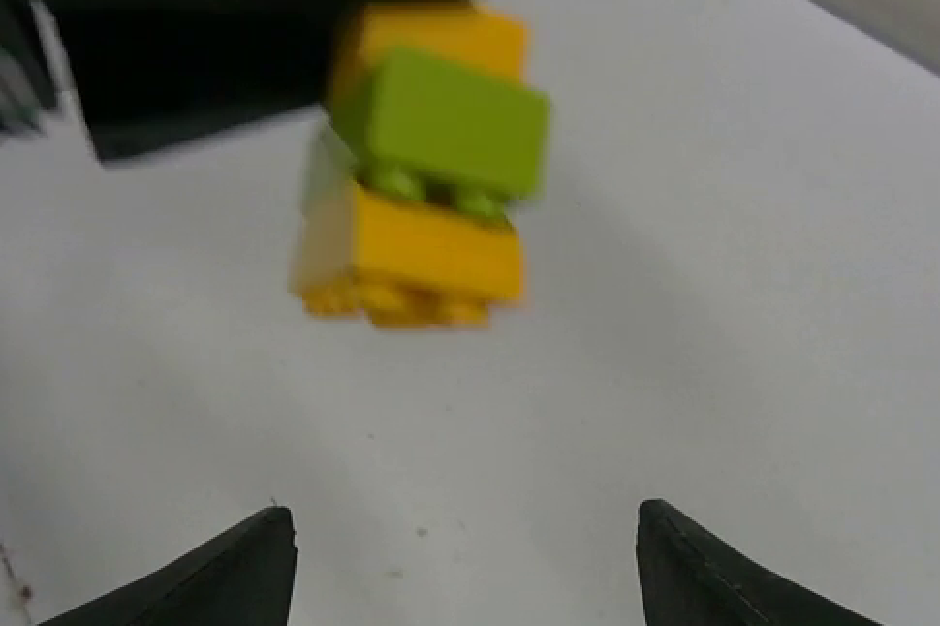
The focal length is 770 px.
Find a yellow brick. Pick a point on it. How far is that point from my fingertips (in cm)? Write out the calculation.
Where the fingertips would meet: pixel (465, 521), depth ≈ 14.9 cm
Yellow brick: pixel (460, 30), depth ≈ 13.9 cm
Ahead = object depth − fingertip depth = 13.9 − 14.9 = -1.0 cm
Right of the fingertips ≈ -0.1 cm
Down from the fingertips ≈ -9.1 cm
Total distance = √(ahead² + right² + down²) = √((-1.0)² + (-0.1)² + (-9.1)²) = 9.2 cm
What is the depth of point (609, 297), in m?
0.488
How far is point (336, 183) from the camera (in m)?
0.140
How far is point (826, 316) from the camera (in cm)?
46.3
